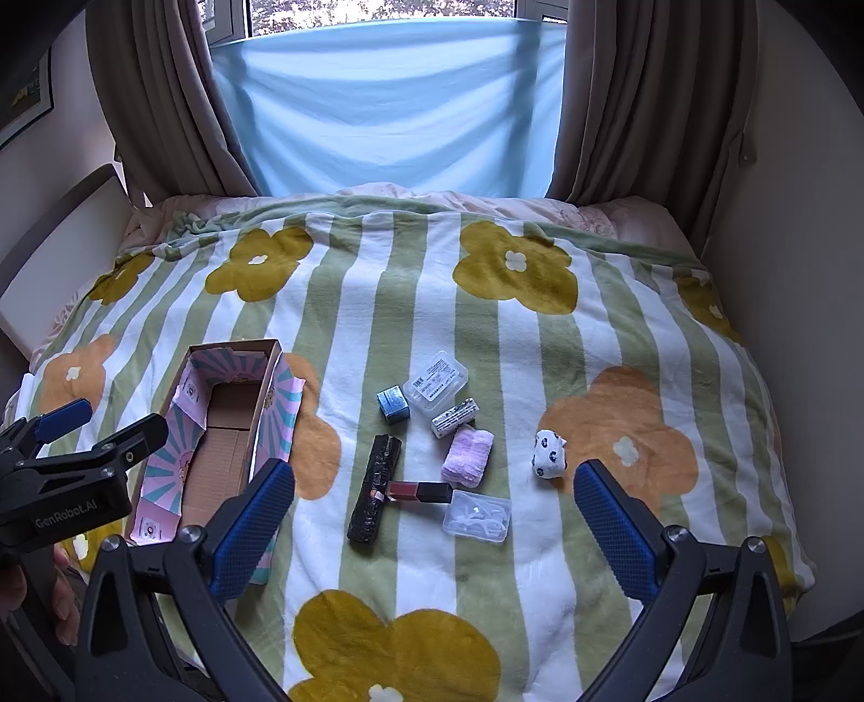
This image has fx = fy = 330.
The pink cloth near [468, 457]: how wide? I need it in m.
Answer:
The pink cloth near [468, 457]: about 0.052m.
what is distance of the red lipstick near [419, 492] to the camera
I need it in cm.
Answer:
Estimated at 38.2cm.
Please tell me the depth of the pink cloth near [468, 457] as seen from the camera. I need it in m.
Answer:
Around 0.412m.
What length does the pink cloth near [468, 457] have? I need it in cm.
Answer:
Roughly 8.1cm.
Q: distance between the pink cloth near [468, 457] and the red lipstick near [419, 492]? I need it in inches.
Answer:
I'd say 3.1in.
